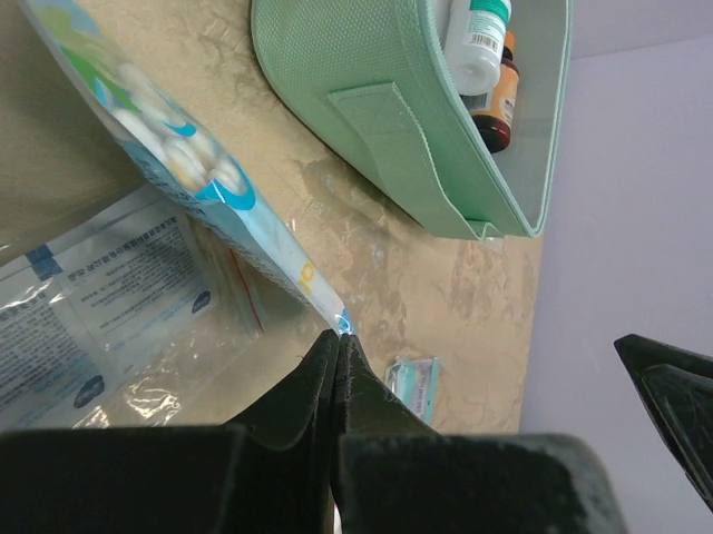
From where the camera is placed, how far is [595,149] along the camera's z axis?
0.759 metres

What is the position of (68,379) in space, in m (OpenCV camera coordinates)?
(-0.089, 0.033, 0.129)

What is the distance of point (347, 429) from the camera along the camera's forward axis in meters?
0.071

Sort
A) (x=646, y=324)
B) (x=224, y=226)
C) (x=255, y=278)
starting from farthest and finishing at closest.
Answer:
(x=646, y=324)
(x=255, y=278)
(x=224, y=226)

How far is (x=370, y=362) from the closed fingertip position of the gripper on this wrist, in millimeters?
157

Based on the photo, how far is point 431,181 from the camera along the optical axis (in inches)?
8.57

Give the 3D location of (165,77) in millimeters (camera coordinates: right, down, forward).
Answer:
(-73, -71, 159)

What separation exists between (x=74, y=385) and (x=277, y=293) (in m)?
0.101

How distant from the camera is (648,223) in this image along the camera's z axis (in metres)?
0.696

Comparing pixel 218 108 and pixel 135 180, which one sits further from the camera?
pixel 218 108

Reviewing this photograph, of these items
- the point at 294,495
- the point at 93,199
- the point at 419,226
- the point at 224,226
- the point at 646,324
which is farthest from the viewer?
the point at 646,324

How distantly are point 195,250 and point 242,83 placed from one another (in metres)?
0.077

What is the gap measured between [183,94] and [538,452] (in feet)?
0.579

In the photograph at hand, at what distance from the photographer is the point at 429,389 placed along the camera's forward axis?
38.4 centimetres

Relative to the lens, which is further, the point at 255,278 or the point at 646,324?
the point at 646,324

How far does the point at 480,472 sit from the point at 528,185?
35.5 cm

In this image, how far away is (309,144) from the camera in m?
0.229

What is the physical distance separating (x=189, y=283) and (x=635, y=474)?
2.428 feet

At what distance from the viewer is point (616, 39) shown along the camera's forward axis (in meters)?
0.742

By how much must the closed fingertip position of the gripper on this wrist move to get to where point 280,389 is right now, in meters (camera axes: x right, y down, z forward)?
(-0.010, 0.001, -0.055)

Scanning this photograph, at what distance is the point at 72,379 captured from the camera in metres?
0.131

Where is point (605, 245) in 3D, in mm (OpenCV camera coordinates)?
(405, -42, 721)

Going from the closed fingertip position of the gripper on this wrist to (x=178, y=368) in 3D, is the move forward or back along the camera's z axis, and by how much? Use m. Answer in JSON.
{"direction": "forward", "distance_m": 0.026}

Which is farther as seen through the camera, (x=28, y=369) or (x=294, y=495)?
(x=28, y=369)

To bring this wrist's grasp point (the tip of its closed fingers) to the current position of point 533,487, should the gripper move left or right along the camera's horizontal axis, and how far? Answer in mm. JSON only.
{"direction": "right", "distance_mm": 20}

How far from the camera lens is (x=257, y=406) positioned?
0.279 ft

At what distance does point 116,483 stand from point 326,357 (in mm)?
85
